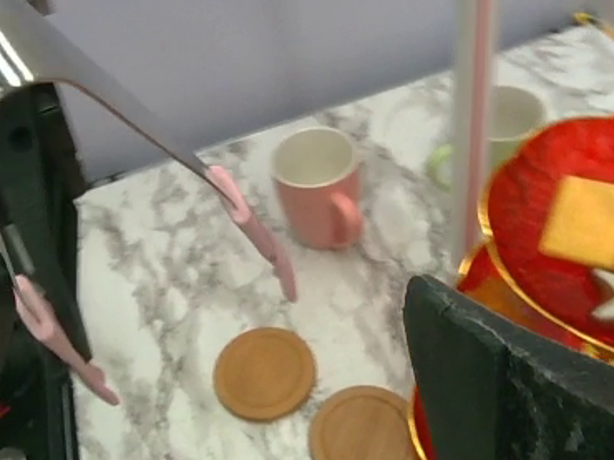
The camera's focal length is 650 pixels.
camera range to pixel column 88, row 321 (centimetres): 64.0
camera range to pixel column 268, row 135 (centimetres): 79.3
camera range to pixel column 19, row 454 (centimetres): 54.8
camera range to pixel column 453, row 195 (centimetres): 50.7
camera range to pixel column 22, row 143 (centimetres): 21.4
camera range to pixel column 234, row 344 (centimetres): 59.6
